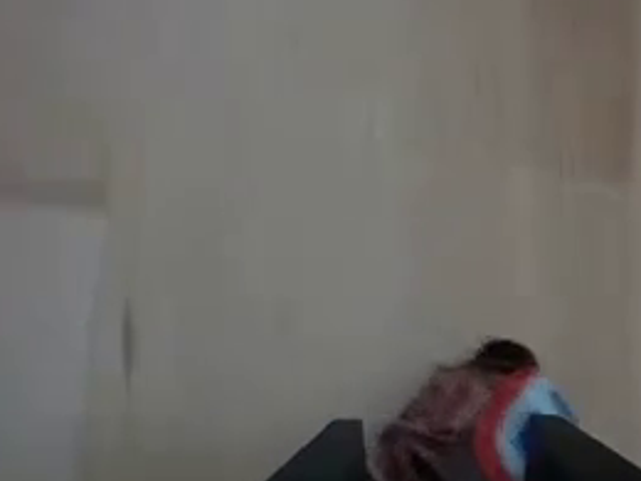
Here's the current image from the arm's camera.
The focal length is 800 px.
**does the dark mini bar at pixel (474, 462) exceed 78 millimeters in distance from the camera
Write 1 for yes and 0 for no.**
1

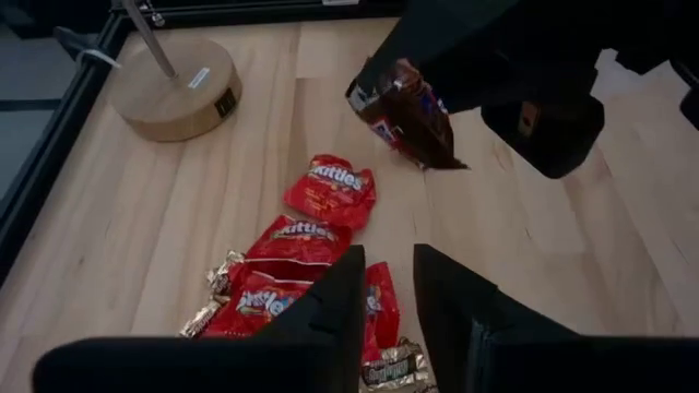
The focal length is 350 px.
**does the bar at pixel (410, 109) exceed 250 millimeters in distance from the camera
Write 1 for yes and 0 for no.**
0

